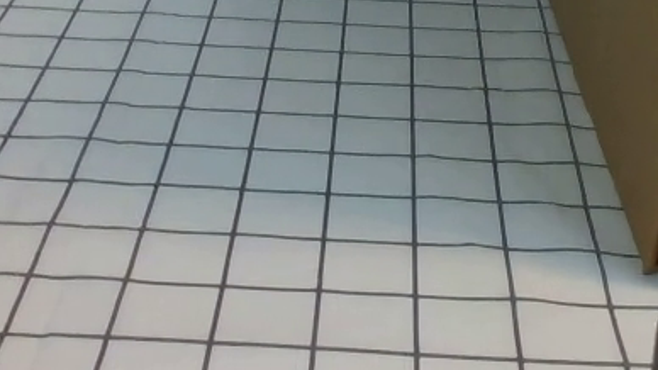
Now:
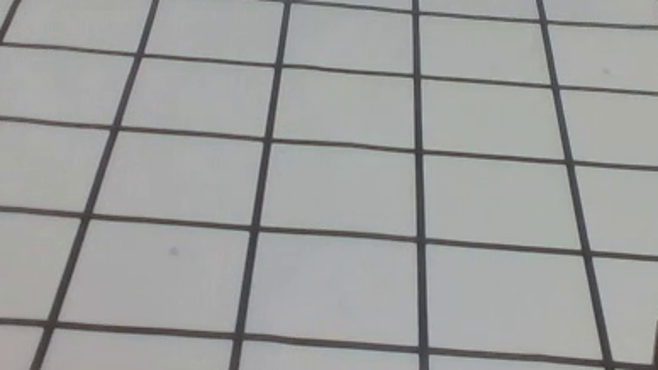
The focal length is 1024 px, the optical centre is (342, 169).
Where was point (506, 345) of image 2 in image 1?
out of view
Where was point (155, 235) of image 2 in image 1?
out of view
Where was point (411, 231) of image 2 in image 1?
out of view
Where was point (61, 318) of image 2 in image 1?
out of view
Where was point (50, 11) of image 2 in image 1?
out of view
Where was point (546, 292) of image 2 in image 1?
out of view
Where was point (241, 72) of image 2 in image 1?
out of view
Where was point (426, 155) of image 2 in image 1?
out of view
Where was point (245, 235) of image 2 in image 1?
out of view
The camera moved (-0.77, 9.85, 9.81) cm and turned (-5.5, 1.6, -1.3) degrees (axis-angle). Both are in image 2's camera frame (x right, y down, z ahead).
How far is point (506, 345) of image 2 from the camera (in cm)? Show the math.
Match in image 1: out of view, so can't triangulate
Depth ≈ 27.0 cm
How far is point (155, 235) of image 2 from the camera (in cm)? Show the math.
Match in image 1: out of view, so can't triangulate
Depth ≈ 29.0 cm
